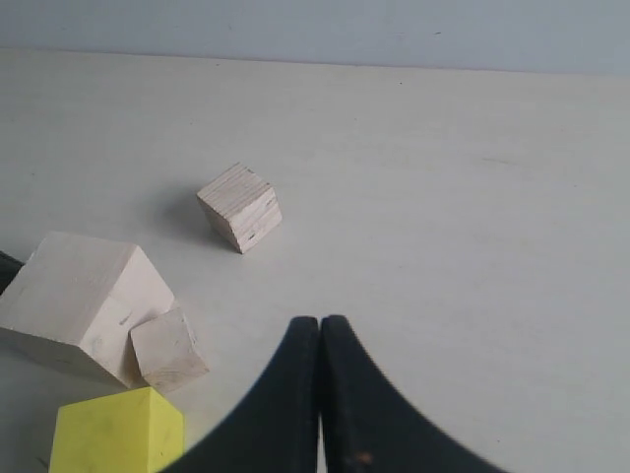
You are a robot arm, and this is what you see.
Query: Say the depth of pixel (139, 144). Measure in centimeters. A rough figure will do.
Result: Roughly 55 cm
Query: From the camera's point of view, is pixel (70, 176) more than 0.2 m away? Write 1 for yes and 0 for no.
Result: 1
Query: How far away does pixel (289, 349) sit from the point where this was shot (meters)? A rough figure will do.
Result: Roughly 0.10 m
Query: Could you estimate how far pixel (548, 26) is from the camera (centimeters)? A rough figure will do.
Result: Roughly 50 cm
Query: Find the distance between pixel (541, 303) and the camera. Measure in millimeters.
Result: Roughly 375 mm
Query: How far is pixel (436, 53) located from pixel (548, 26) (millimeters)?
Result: Roughly 117 mm
